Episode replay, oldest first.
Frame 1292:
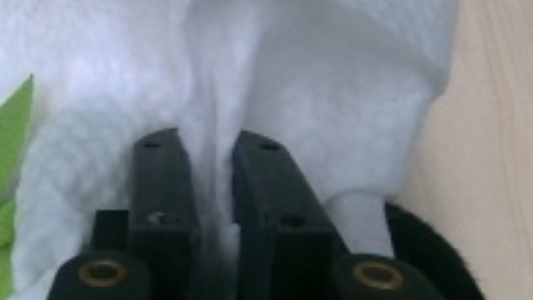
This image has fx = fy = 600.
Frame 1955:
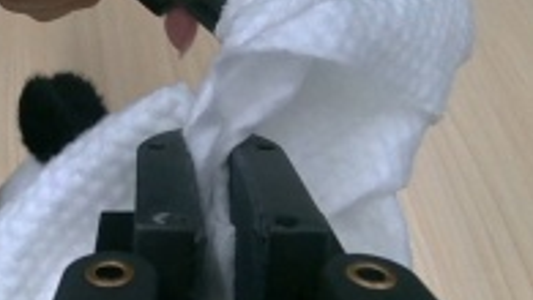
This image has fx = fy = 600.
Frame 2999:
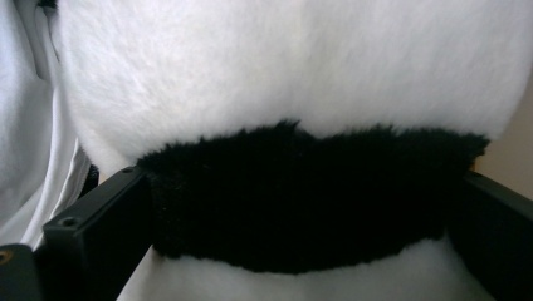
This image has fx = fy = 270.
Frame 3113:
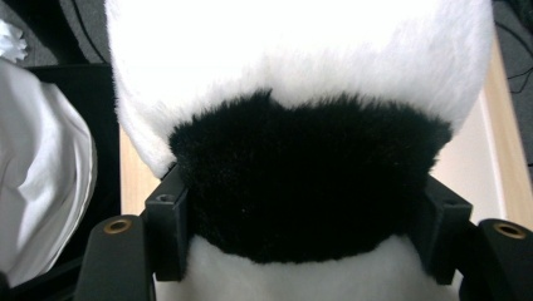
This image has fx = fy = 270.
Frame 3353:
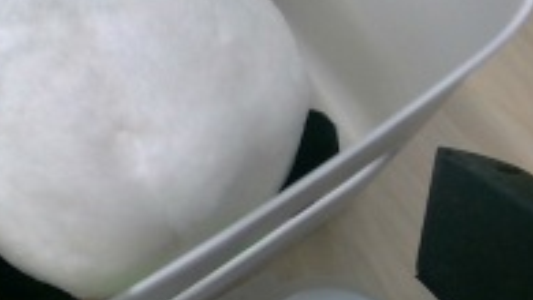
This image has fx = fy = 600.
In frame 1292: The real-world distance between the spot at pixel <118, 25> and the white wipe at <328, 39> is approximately 4.0 cm.
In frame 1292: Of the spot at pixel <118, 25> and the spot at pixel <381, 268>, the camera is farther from the spot at pixel <118, 25>.
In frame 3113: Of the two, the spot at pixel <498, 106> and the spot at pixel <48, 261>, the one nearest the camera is the spot at pixel <48, 261>.
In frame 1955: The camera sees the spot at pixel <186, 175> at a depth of 8.7 cm.
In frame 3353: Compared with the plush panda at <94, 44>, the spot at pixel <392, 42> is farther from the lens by 7.5 cm.
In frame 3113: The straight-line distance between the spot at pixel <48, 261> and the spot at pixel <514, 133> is 72.3 cm.
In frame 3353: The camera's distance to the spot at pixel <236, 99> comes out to 17.6 cm.
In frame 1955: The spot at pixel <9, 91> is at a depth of 35.5 cm.
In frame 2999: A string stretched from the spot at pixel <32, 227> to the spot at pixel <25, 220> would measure 0.9 cm.
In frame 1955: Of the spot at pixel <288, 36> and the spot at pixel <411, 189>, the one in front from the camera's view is the spot at pixel <288, 36>.
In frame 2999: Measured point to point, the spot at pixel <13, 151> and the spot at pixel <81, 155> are 4.9 cm apart.
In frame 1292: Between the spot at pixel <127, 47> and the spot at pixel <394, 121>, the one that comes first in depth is the spot at pixel <127, 47>.
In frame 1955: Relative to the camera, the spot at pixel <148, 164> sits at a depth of 9.0 cm.
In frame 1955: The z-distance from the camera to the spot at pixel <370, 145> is 11.4 cm.
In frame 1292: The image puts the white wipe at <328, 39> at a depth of 11.5 cm.
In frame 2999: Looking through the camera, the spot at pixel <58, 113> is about 24.0 cm away.
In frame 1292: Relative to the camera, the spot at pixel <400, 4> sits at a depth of 12.0 cm.
